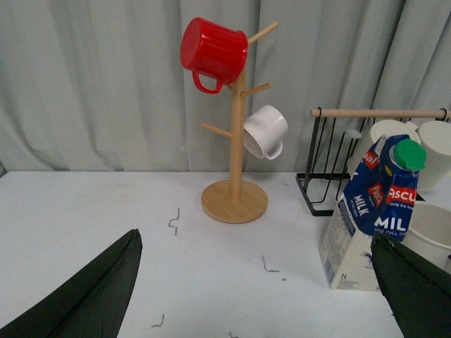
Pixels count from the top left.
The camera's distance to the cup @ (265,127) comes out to 467 mm.
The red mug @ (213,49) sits 311 mm from the gripper's fingertips.
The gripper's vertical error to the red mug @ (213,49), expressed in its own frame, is 27 mm up.
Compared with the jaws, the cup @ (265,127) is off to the right.
